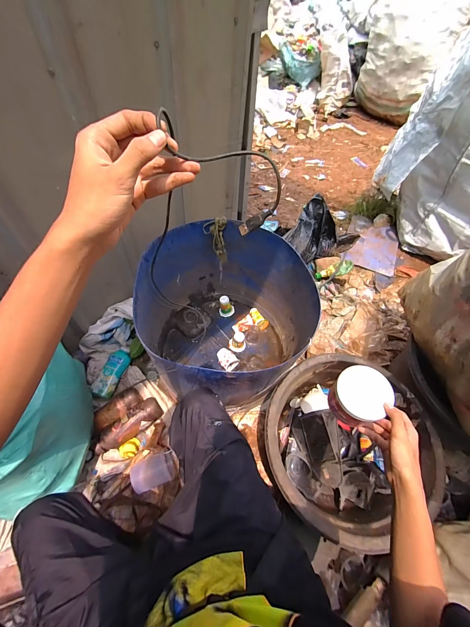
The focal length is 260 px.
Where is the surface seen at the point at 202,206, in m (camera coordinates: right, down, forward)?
(-0.132, -0.436, 1.075)

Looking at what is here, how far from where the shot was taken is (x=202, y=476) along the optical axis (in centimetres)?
57.1

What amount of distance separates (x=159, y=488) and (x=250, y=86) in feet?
4.737

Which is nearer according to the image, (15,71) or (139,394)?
(15,71)

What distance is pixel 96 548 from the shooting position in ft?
1.739

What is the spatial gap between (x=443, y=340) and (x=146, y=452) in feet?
3.422

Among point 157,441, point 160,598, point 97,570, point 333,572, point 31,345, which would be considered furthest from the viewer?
point 157,441

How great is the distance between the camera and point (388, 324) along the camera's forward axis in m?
1.261

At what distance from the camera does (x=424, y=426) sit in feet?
2.676

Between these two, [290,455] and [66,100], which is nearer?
[66,100]

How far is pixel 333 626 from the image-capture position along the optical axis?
257 millimetres

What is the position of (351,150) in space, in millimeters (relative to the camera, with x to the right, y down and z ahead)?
(1028, -1444, 2342)

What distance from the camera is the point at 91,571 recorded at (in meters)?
0.476

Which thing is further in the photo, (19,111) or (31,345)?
(19,111)

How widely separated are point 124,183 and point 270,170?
2257 mm

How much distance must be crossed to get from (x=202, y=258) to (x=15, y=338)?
89.3 centimetres

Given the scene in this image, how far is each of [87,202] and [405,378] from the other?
113.1 cm

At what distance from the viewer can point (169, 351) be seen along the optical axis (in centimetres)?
113.3

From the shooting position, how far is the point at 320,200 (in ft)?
4.780

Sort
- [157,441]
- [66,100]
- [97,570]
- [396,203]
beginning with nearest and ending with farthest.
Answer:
1. [97,570]
2. [66,100]
3. [157,441]
4. [396,203]

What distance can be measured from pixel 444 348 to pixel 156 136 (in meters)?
0.849

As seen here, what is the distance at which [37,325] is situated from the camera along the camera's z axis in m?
0.231

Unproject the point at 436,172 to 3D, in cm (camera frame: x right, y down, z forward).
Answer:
(102.1, -71.7, 134.3)
